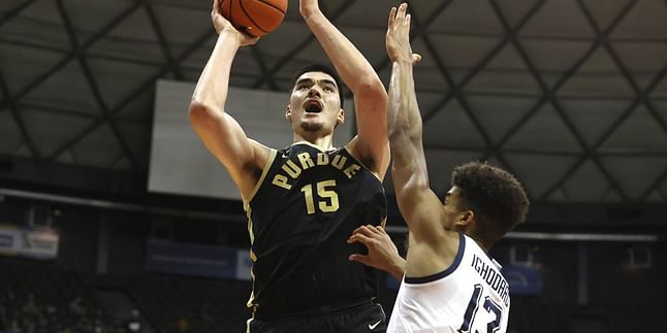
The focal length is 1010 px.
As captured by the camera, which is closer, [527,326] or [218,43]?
[218,43]

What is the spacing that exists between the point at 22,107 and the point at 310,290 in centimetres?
2368

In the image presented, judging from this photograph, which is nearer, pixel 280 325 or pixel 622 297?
pixel 280 325

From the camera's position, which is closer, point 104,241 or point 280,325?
point 280,325

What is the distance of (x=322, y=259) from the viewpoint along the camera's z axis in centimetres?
508

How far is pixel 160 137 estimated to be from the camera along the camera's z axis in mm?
27249

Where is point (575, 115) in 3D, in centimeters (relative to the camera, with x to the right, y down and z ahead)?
(692, -145, 2903)

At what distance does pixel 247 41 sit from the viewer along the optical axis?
5.53m

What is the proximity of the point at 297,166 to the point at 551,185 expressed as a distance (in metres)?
26.3

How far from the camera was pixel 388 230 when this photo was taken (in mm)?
30688

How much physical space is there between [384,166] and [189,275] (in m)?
25.3

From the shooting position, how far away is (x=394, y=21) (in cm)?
516

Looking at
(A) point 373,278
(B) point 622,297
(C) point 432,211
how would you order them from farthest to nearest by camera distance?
(B) point 622,297, (A) point 373,278, (C) point 432,211

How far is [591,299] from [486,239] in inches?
1139

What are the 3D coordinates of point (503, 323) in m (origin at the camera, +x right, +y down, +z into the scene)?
(0.79, 0.73, 4.74)

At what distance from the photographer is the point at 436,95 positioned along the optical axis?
28667mm

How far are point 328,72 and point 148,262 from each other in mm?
24873

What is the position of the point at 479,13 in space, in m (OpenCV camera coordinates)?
(3.87, -4.05, 26.81)

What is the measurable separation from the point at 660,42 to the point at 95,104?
15417 mm

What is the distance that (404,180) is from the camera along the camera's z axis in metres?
4.57

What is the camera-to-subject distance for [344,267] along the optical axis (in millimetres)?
5114

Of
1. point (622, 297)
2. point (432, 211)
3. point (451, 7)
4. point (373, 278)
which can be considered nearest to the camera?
point (432, 211)

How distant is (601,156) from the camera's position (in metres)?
30.0
